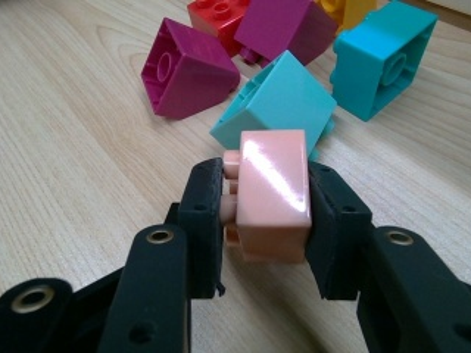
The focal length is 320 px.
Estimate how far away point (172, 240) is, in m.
0.067
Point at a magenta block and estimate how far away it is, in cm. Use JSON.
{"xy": [184, 69], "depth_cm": 12.9}
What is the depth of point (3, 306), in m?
0.053
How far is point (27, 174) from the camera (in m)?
0.147
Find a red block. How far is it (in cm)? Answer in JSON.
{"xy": [222, 16], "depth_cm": 15.5}
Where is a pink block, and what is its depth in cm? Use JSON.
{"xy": [273, 193], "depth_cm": 7.8}
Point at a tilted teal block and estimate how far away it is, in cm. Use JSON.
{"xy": [277, 103], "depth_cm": 10.9}
